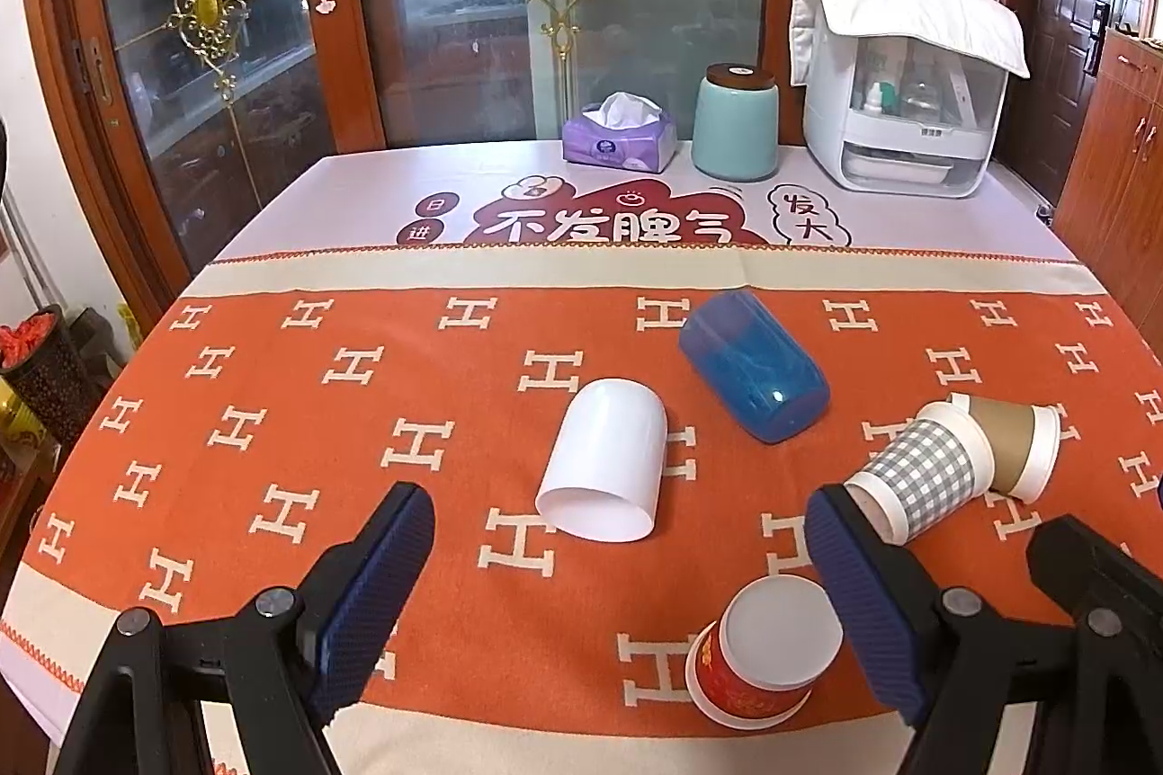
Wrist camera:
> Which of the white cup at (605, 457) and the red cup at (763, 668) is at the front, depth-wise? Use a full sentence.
Looking at the white cup at (605, 457) and the red cup at (763, 668), the camera sits closer to the red cup.
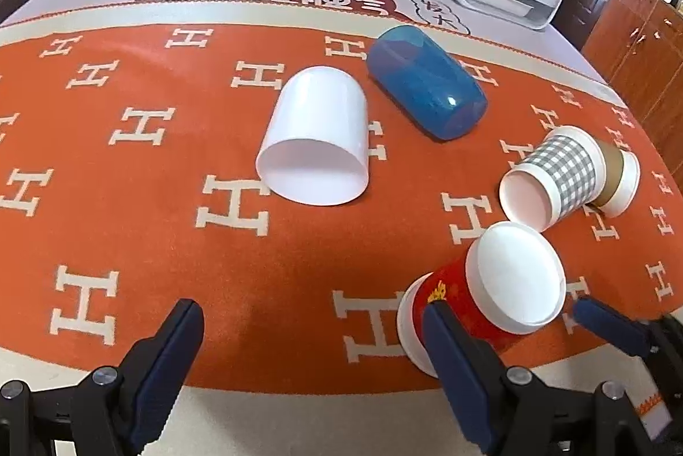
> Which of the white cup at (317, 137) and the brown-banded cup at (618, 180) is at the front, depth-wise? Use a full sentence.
Looking at the white cup at (317, 137) and the brown-banded cup at (618, 180), the camera sits closer to the white cup.
